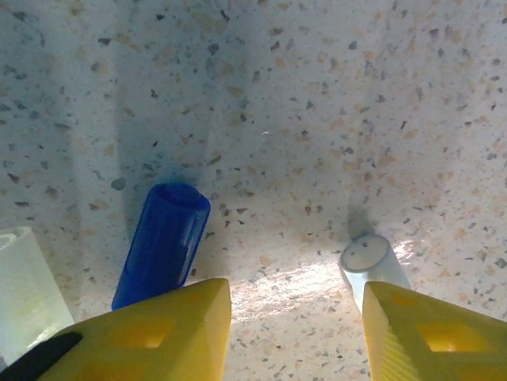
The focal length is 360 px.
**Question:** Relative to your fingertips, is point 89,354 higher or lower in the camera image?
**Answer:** Point 89,354 is lower in the camera image.

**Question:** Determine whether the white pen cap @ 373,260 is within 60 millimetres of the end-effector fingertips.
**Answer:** Yep.

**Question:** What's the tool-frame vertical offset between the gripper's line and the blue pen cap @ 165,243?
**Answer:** Nudge it 19 millimetres up.

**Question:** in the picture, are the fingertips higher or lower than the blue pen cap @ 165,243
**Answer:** In the picture, the fingertips appear lower than the blue pen cap @ 165,243.

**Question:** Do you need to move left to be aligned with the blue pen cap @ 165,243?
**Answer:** Yep.

